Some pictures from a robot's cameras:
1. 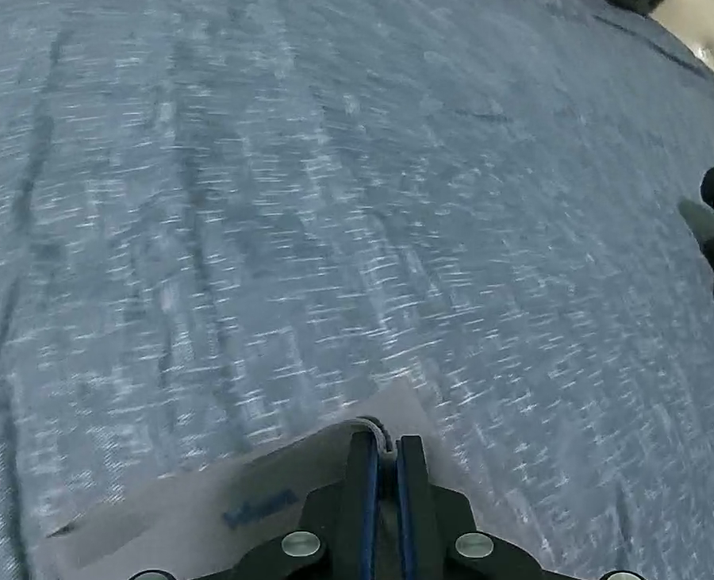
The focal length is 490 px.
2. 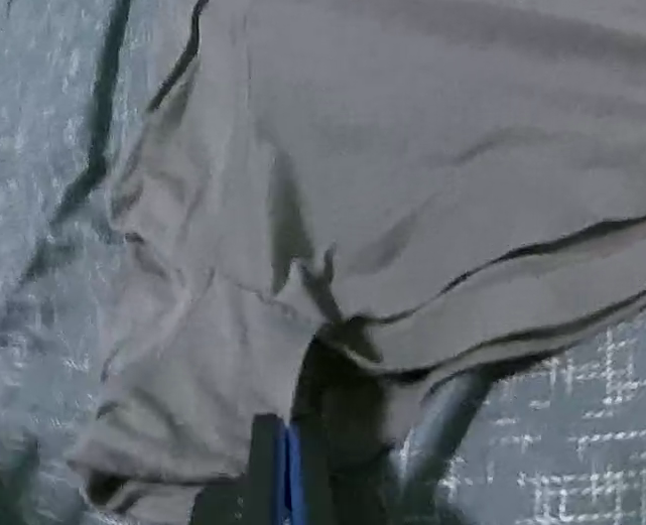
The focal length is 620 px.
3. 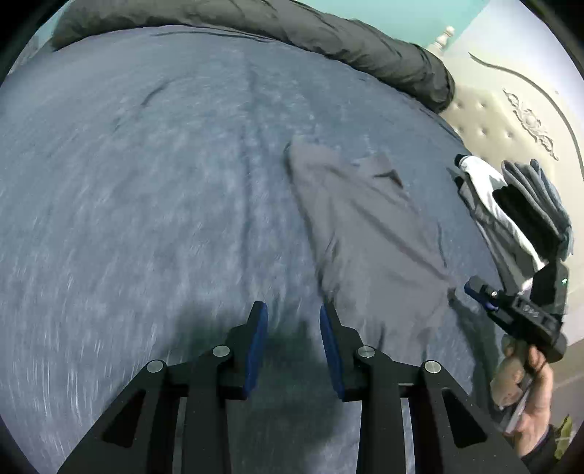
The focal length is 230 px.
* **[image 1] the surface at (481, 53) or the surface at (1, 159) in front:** the surface at (1, 159)
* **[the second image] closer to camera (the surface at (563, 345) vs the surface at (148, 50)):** the surface at (563, 345)
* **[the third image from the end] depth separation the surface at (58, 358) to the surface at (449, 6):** 32.3 centimetres
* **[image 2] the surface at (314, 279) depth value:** 15.3 centimetres
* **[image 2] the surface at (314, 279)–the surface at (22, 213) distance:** 16.1 centimetres
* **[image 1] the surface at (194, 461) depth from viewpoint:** 18.9 centimetres
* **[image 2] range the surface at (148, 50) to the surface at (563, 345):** 20.9 centimetres
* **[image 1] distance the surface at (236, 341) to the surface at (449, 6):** 50.1 centimetres
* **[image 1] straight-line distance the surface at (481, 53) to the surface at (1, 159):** 45.0 centimetres
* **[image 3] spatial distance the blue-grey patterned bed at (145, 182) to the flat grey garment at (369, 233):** 22.3 centimetres
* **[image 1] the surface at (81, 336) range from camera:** 20.5 centimetres
